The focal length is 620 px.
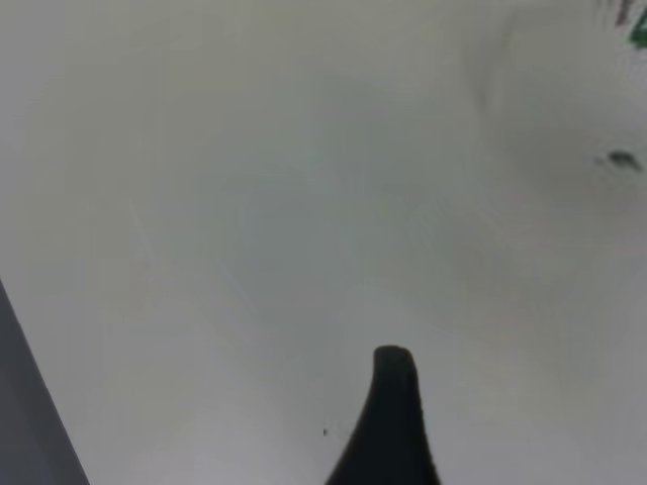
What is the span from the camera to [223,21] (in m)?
0.385

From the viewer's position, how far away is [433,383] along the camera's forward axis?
36.6 cm

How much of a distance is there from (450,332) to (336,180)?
0.112 metres

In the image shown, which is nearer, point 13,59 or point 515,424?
point 515,424

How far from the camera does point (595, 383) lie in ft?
1.083

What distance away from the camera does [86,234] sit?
45.3 centimetres

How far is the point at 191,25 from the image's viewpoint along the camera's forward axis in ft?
1.295

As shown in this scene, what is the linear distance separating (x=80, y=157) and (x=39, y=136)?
4.0 cm

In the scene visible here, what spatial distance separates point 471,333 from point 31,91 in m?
0.353

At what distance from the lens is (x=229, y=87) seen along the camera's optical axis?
0.390 m

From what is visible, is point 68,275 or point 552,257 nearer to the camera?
point 552,257

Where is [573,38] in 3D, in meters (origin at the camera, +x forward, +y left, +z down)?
(0.311, -0.121, -0.105)

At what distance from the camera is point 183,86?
0.403 metres

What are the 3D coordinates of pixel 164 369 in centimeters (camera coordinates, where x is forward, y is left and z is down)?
(44.3, 11.8, 8.5)

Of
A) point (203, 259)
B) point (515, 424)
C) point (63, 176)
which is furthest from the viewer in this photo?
point (63, 176)

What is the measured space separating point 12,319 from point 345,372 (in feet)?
1.034

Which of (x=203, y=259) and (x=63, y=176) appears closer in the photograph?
(x=203, y=259)

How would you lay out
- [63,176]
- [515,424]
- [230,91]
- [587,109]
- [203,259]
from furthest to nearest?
[63,176] → [203,259] → [230,91] → [515,424] → [587,109]

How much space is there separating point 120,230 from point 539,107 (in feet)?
0.945

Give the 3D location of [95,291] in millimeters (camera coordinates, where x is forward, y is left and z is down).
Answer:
(458, 172, 31)

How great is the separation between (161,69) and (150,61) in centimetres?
1.0

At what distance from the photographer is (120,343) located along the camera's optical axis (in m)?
0.456

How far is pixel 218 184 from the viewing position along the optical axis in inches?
15.88
